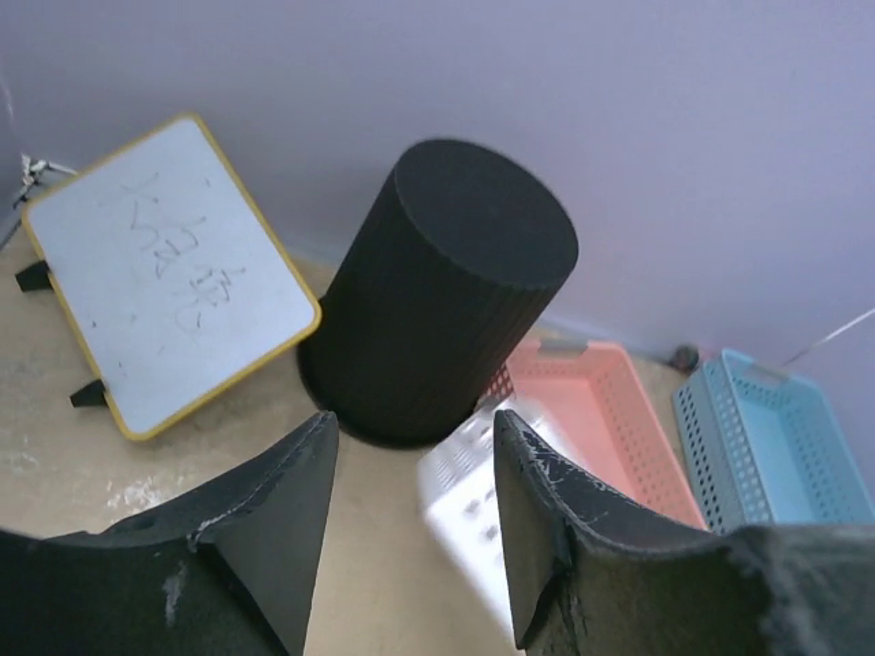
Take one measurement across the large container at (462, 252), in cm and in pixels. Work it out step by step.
Actual size ≈ 17.9 cm
Edge pixels: (354, 242), (509, 352)
Size in pixels = √((509 − 354)² + (352 − 242)²) = 190 px
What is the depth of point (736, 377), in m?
0.814
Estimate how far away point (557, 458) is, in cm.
10.5
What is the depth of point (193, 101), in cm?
57.4
